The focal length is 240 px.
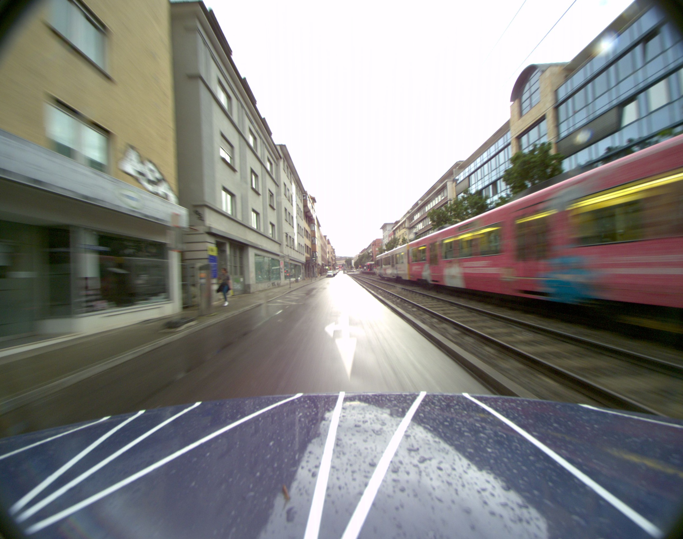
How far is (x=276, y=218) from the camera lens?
23.7m

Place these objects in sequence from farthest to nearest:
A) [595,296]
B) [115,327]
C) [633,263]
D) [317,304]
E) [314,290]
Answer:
[314,290], [317,304], [115,327], [595,296], [633,263]

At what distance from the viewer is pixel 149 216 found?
6.97m

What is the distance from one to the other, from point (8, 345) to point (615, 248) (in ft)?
40.9

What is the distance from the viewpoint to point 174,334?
6004 mm

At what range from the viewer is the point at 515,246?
8.58 m

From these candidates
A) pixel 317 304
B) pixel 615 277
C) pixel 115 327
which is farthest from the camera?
pixel 317 304

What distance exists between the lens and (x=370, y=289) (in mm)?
18327

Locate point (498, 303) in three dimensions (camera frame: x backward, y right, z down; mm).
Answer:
(-9152, 5931, 1179)

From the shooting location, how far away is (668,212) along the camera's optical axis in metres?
5.73

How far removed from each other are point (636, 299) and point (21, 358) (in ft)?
37.8

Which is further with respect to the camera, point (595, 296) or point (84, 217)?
point (84, 217)

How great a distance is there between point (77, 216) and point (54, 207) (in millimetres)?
465

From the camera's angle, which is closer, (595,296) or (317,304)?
(595,296)

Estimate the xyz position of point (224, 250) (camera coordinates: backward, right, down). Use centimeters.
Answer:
(-1293, -639, -117)

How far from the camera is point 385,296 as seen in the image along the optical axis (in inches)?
522

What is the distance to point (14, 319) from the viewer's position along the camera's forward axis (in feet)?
17.4

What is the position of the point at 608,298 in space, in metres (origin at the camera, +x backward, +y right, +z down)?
(-4.82, 5.34, 0.53)

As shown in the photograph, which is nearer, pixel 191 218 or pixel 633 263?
pixel 633 263

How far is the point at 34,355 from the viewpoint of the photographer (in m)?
4.78

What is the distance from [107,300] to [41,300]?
7.27ft

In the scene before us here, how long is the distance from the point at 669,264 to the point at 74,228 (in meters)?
11.7

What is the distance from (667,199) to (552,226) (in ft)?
7.51
